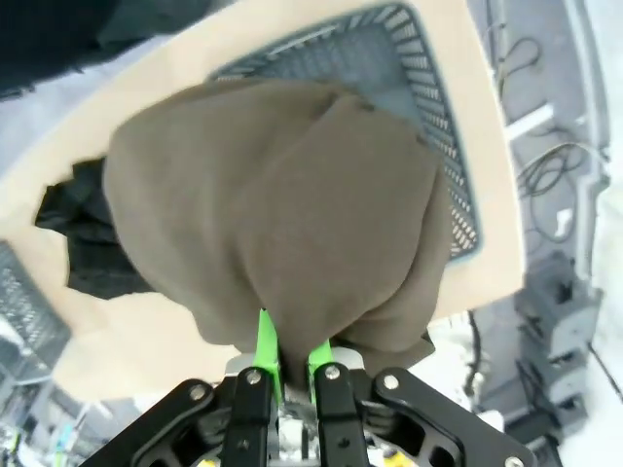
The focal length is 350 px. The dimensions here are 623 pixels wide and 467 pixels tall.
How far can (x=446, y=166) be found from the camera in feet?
1.366

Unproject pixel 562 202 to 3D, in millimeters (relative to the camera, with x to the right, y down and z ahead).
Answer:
(1230, -197, 1432)

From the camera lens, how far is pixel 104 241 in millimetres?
456

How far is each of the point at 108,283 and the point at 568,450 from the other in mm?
3340

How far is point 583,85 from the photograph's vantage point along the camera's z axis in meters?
1.118

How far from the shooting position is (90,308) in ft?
2.059

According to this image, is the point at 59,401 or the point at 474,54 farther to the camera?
the point at 59,401

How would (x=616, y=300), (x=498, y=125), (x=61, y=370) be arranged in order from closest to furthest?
1. (x=498, y=125)
2. (x=61, y=370)
3. (x=616, y=300)

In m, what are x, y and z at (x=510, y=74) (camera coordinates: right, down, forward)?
(0.794, -0.674, 1.150)

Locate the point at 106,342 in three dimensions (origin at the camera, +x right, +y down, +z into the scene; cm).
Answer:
(-45.6, 22.2, 67.6)

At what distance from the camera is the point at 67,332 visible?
25.61 inches

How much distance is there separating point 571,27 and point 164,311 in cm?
176.8

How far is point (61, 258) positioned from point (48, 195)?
18.6cm

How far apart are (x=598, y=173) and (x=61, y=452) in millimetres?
4312

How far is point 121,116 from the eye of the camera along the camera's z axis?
0.442 m

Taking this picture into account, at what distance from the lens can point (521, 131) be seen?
1.269 m

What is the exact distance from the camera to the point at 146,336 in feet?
2.148

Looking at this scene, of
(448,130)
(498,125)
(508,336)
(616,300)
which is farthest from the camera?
(508,336)

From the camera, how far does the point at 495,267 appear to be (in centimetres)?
55.3

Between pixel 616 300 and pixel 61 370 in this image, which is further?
pixel 616 300

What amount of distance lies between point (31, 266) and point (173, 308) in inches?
13.61

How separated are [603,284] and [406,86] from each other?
1872 millimetres

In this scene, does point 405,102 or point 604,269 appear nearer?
point 405,102
